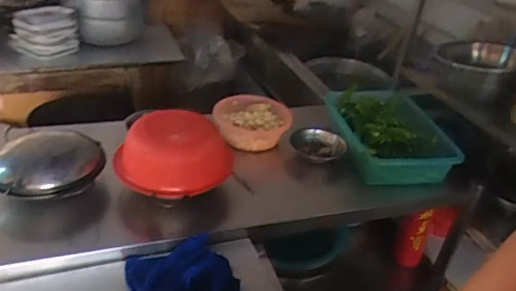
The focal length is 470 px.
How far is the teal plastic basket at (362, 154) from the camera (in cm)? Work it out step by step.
Edge pixels: (340, 91), (430, 182)
True size ~ 33.4 cm
Size in the image = sqrt((430 - 340)**2 + (182 - 91)**2) = 128 px
Depth = focal length * true size / size in the image = 470 * 33.4 / 128 = 122.6 cm
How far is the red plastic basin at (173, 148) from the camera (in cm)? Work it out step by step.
Edge pixels: (113, 155), (234, 155)
True size ~ 26.5 cm
Size in the image = 234 - 113 = 121 px
Depth = focal length * true size / size in the image = 470 * 26.5 / 121 = 102.9 cm
